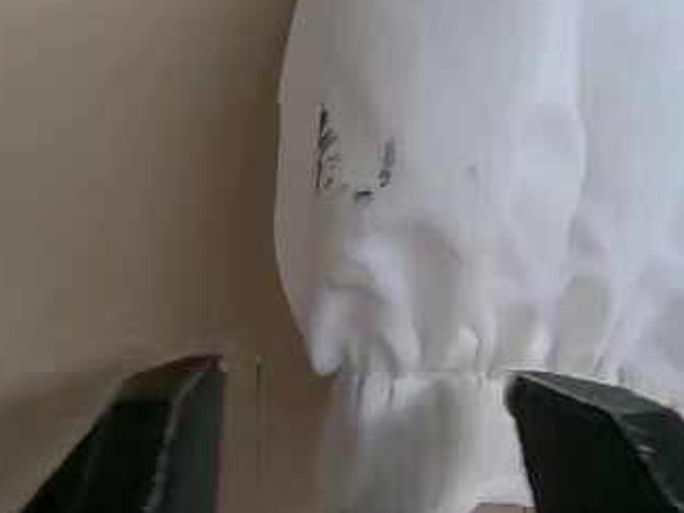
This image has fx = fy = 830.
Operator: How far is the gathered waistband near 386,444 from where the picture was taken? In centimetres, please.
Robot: Approx. 9.8 cm
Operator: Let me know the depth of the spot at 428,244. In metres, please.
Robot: Approx. 0.094 m
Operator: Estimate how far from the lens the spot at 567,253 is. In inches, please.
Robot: Approx. 4.6 in
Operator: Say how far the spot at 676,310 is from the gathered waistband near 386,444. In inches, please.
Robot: Approx. 2.3 in
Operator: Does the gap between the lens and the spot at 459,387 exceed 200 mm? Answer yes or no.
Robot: No
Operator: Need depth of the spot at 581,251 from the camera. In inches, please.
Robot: Approx. 4.6 in
